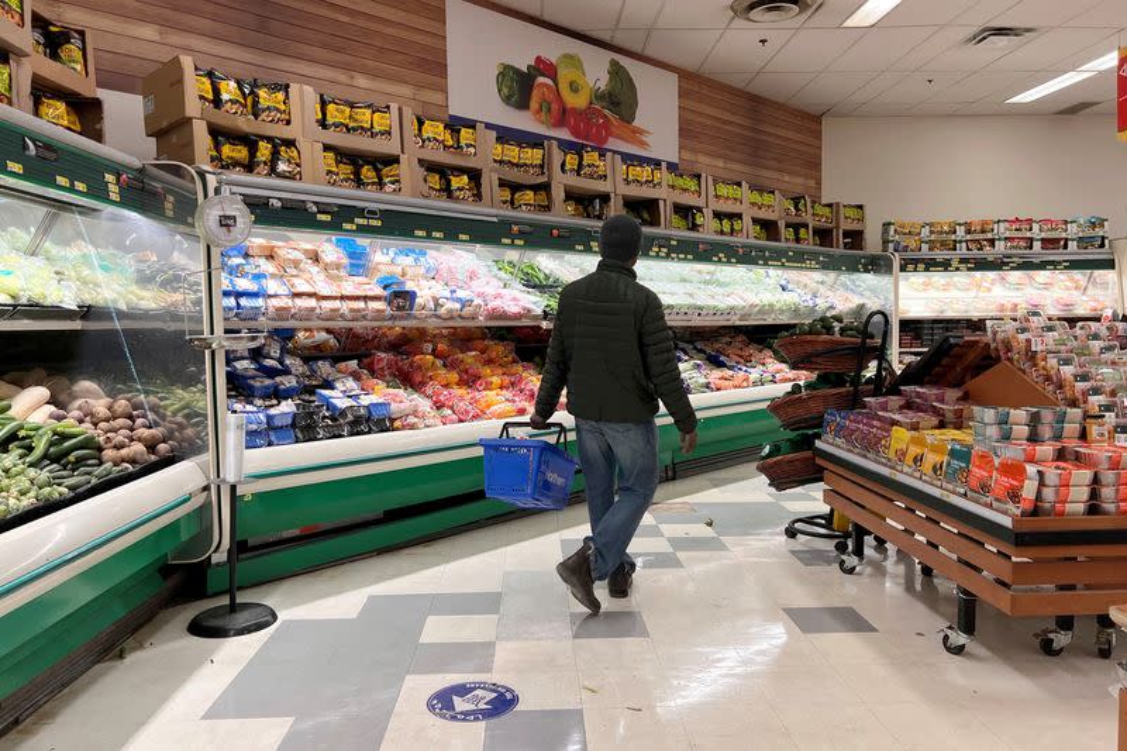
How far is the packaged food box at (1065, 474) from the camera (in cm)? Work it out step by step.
Opposite edges: (1038, 474), (1094, 474)
Physical size ≈ 19.0 cm
Size in pixels = 1094 − 1038 = 56 px
Focal length ≈ 790 px
Depth = focal length × physical size / size in pixels = 790 × 19.0 / 56 = 268.0 cm
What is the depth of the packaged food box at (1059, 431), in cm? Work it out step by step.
Opposite edges: (1031, 432), (1082, 432)
Physical size ≈ 20.3 cm
Size in pixels = 1082 − 1031 = 51 px
Depth = focal length × physical size / size in pixels = 790 × 20.3 / 51 = 314.5 cm
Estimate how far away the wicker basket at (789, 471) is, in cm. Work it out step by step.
Opposite edges: (757, 470), (816, 456)
Physical size ≈ 34.5 cm
Size in pixels = √((816 − 757)² + (470 − 456)²) = 61 px
Depth = focal length × physical size / size in pixels = 790 × 34.5 / 61 = 446.8 cm
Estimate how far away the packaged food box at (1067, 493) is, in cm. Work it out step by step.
Opposite edges: (1038, 495), (1091, 494)
Physical size ≈ 18.2 cm
Size in pixels = √((1091 − 1038)² + (495 − 494)²) = 53 px
Depth = focal length × physical size / size in pixels = 790 × 18.2 / 53 = 271.3 cm
